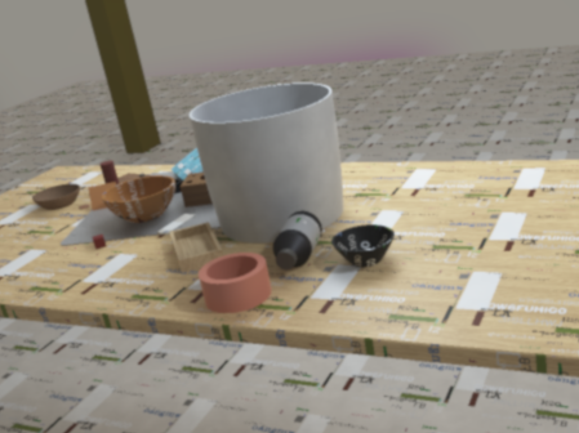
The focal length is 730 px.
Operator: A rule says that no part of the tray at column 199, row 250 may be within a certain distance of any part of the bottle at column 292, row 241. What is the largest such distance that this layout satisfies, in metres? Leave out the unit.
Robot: 0.10
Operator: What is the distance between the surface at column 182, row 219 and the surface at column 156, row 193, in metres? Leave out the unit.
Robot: 0.07
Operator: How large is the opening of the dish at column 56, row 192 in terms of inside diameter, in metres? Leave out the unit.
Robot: 0.10
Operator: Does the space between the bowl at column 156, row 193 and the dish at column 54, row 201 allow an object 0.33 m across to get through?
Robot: no
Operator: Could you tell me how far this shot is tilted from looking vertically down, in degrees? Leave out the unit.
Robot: 69
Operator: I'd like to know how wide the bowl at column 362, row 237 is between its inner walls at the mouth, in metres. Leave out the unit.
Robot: 0.09
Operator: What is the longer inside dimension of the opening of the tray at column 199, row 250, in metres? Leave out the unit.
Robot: 0.13
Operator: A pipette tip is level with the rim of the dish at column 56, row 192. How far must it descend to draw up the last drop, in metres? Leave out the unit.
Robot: 0.03
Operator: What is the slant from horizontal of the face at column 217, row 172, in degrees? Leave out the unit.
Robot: 88
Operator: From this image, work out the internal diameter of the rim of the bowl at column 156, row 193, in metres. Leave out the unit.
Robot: 0.13
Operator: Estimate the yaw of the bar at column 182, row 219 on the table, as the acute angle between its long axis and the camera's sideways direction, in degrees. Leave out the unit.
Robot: 60
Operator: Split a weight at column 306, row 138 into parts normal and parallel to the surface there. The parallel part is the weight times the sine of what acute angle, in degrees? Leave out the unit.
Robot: 89
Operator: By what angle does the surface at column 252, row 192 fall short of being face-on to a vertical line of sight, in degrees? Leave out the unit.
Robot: 87
